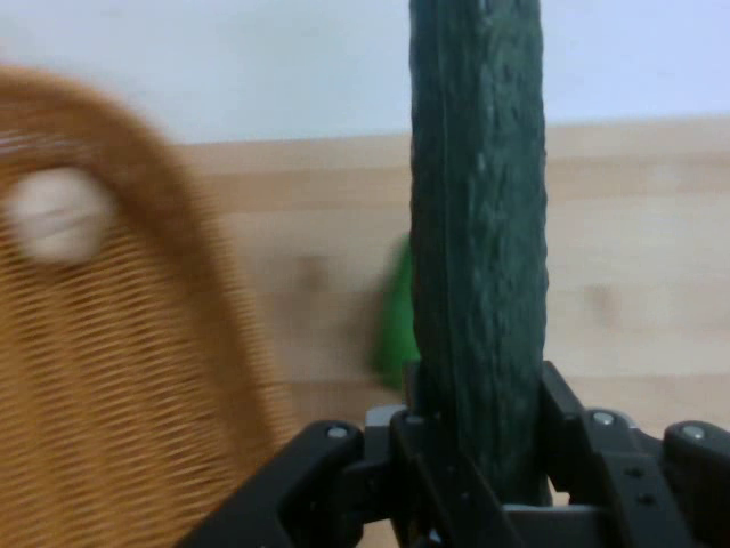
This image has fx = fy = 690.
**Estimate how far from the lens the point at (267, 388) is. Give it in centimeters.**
30.8 cm

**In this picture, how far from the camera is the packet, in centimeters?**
can't see any packet

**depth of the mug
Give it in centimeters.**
not in the image

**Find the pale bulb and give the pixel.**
(57, 216)

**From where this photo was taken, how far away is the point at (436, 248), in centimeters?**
14.5 cm

